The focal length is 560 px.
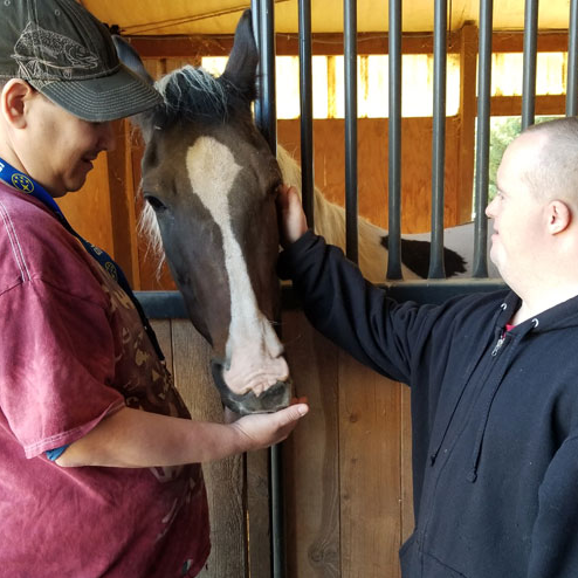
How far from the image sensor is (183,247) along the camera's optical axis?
4.14ft

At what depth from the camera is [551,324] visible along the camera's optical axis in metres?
0.94

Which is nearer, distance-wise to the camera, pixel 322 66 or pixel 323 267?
pixel 323 267

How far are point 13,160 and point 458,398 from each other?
2.96 feet

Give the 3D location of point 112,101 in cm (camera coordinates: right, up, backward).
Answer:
(-28, 30, -89)

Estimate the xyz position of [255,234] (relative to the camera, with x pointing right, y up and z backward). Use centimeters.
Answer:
(-7, 12, -126)

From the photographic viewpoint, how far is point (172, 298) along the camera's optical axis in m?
1.46

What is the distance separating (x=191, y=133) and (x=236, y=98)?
0.17 metres

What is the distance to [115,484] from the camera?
0.96 meters

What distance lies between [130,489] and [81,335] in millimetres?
321

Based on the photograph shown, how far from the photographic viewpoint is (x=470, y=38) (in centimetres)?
675

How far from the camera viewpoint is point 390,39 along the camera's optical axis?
150 cm

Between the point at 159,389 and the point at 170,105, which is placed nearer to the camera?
the point at 159,389

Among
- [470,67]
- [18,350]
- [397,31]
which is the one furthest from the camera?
[470,67]

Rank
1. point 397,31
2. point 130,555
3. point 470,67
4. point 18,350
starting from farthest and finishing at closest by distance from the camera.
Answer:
point 470,67, point 397,31, point 130,555, point 18,350

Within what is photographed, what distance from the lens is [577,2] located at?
150 centimetres

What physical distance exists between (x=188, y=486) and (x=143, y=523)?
0.14 metres

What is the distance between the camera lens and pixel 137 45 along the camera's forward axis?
265 inches

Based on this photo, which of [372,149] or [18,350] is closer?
[18,350]

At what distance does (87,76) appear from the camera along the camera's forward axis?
88 centimetres

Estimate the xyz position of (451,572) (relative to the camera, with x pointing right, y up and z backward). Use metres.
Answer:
(0.30, -0.52, -1.06)

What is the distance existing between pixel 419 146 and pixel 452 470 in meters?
6.38

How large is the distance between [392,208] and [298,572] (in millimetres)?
1130
